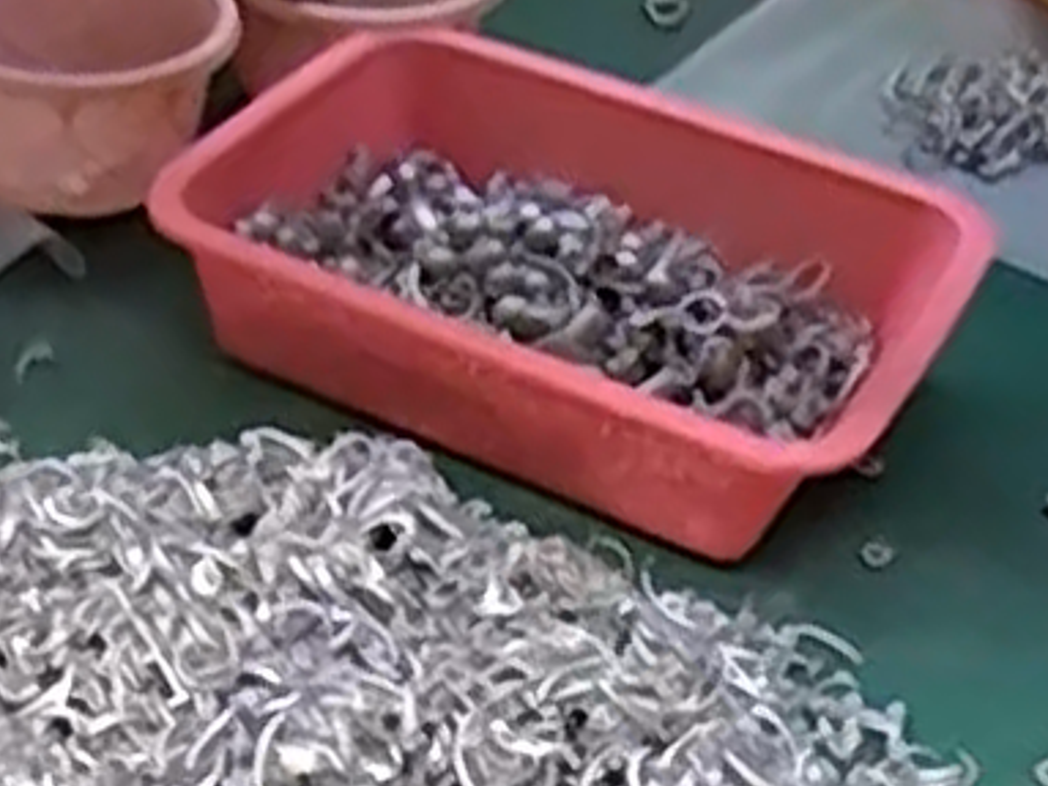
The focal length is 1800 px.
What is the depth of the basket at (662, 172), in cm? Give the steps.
Edge pixels: (193, 145), (887, 433)
Actual size ≈ 31.8 cm
Size in the image = √((887 - 193)² + (433 - 145)²) = 751 px
Depth = focal length × actual size / size in the image = 1800 × 31.8 / 751 = 76.2 cm
